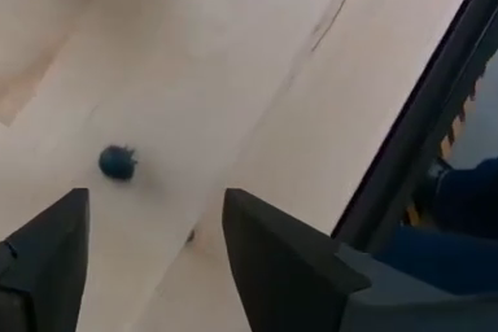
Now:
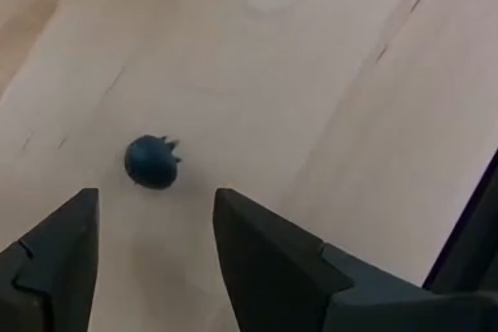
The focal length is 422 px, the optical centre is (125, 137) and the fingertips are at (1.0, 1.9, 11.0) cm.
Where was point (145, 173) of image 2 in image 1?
[112, 172]
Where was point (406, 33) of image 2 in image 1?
[308, 68]
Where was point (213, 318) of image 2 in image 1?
[168, 265]
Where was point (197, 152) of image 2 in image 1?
[151, 156]
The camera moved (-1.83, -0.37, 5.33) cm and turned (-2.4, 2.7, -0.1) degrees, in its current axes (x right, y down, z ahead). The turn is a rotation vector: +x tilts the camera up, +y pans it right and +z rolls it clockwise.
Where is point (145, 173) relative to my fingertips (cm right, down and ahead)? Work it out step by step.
Same point in image 1: (112, 172)
Lens distortion: small
Without the rotation = (112, 172) rotated by (2.4, -2.7, 0.1) degrees = (92, 154)
Shift in x = 92 - 145 = -53 px
Pixels from centre = 92 - 125 = -33 px
Depth = (focal length × move right - pixels from centre × move ahead) / shift = (422 × (-1.83) - (-33) × 5.33) / (-53) = (-772.26 - (-175.89)) / (-53) = -596.37 / (-53) = 11.3 cm
Right of the camera = (x - centre x) × depth / focal length = (145 - 125) × 11.3 / 422 = 0.5 cm
Down from the camera = (y - centre y) × depth / focal length = (173 - 137) × 11.3 / 422 = 1.0 cm
From the fingertips = (right, down, depth) - fingertips = (0.5, 1.0, 11.3) - (1.0, 1.9, 11.0) = (-0.5, -0.9, 0.3) cm
If I closed now, would that point be between the fingertips? maybe
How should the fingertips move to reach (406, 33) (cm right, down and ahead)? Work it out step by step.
Same point in image 1: (308, 68)
Lens distortion: small
Without the rotation = (308, 68) rotated by (2.4, -2.7, 0.1) degrees = (286, 52)
Shift in x = 286 - 406 = -120 px
Pixels from centre = 286 - 125 = 161 px
Depth = (focal length × move right - pixels from centre × move ahead) / shift = (422 × (-1.83) - 161 × 5.33) / (-120) = (-772.26 - 858.13) / (-120) = -1630.39 / (-120) = 13.6 cm
Right of the camera ≈ 9.2 cm
Down from the camera ≈ -3.4 cm
From the fingertips = (right, down, depth) - fingertips = (9.2, -3.4, 13.6) - (1.0, 1.9, 11.0) = (8.2, -5.3, 2.6) cm
If I closed now, would that point be between the fingertips? no
